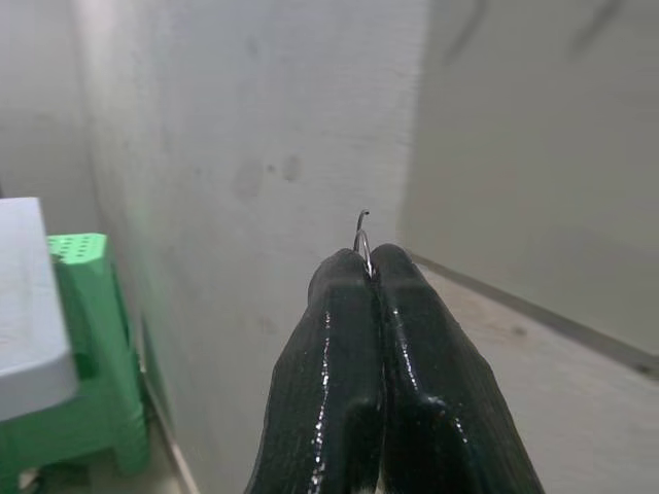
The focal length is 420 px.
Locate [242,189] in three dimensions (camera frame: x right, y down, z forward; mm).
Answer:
(-99, -62, 494)

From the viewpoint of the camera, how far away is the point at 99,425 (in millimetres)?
940

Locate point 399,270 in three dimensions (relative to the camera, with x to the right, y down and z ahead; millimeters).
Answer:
(14, 5, 82)

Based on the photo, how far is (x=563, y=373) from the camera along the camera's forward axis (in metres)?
0.20

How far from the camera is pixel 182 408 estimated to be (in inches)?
37.32

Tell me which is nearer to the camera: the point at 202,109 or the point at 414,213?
the point at 414,213

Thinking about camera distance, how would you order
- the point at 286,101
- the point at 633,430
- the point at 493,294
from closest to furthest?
the point at 633,430
the point at 493,294
the point at 286,101

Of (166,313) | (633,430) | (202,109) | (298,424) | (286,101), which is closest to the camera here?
(298,424)

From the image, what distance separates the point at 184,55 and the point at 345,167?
0.41 m

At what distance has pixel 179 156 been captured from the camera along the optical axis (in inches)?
27.52

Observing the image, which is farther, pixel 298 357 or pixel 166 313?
pixel 166 313

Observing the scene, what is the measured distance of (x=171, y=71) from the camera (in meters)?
0.67

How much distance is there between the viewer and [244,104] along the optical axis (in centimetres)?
45.7

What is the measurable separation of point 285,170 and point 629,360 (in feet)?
1.00

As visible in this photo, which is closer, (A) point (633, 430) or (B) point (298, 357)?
(B) point (298, 357)

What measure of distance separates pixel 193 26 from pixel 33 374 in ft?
1.48

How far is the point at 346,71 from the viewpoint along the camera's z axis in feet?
1.00

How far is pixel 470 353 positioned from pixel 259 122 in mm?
404

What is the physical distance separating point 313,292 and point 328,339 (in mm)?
18

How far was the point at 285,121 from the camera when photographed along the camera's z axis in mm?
388

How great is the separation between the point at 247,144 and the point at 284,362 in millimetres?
426

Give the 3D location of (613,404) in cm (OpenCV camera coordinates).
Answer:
(12.5, 7.1, 18.3)

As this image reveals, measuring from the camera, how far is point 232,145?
50.0 cm
